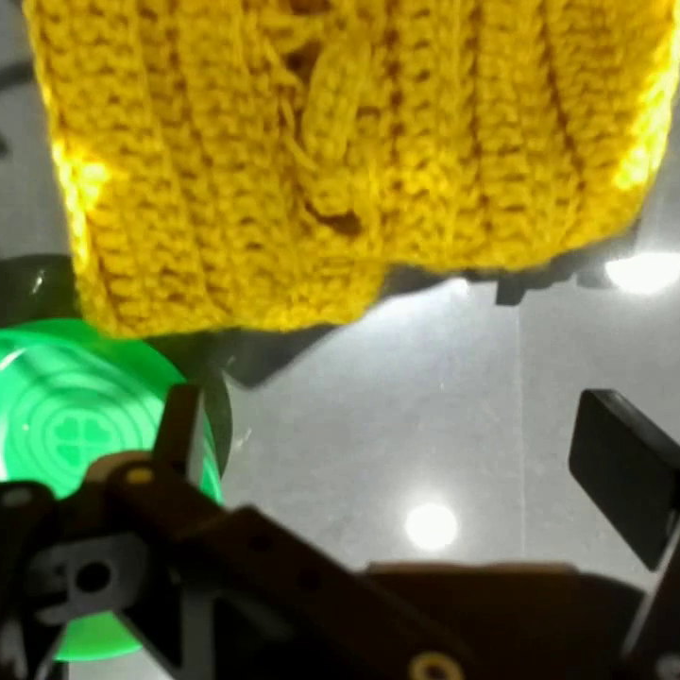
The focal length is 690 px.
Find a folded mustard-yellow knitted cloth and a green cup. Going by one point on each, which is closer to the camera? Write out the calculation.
Folded mustard-yellow knitted cloth: pixel (359, 161), depth ≈ 17.6 cm
Green cup: pixel (57, 415), depth ≈ 25.0 cm
Comparison: 17.6 < 25.0
Answer: folded mustard-yellow knitted cloth
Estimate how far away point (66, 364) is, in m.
0.24
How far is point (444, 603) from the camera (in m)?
0.09
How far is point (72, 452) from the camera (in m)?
0.26
